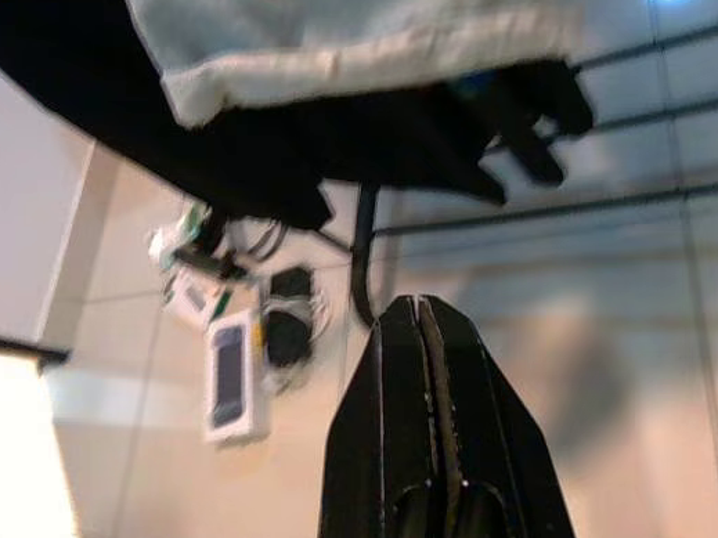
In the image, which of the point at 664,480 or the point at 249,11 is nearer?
the point at 249,11

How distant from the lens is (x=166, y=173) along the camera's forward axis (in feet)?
1.300

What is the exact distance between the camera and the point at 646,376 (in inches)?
28.39

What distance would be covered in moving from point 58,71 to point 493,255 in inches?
27.09

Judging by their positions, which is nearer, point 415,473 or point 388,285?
point 415,473

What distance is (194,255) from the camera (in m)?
1.181

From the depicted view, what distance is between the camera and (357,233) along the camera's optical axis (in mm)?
868

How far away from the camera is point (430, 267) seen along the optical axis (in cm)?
93.4

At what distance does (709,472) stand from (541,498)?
730 mm

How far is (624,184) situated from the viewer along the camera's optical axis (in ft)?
2.624

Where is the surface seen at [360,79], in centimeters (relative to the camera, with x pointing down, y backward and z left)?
(-8.8, -25.4, -0.1)

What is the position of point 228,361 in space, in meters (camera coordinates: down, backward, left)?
(0.172, -1.056, 0.242)

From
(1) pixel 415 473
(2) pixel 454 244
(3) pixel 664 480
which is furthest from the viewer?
(2) pixel 454 244

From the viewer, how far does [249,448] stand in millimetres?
1009

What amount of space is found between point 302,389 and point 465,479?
0.950 m

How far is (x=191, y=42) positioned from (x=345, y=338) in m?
0.785

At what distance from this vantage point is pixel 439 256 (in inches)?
36.68

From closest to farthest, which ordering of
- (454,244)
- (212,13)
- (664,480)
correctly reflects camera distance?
(212,13), (664,480), (454,244)

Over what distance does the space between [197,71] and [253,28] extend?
1.24 inches

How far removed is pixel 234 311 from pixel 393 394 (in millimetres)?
1064

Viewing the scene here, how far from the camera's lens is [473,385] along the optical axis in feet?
0.255

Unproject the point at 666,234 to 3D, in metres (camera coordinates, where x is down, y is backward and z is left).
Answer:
(-0.047, -0.753, -0.420)
